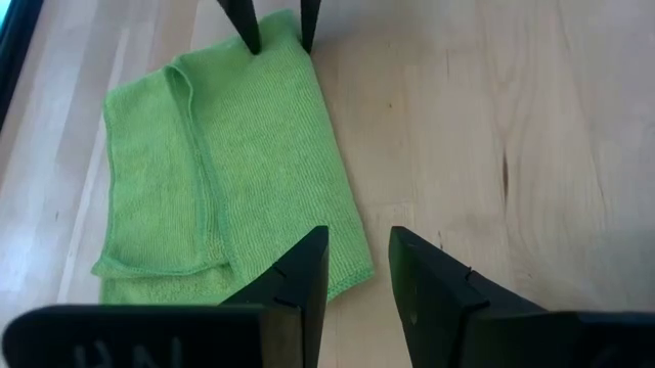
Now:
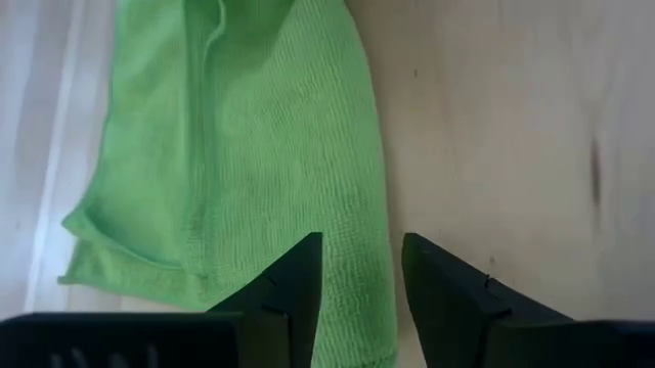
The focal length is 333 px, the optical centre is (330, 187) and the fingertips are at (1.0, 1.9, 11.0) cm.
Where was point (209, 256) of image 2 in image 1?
[227, 245]
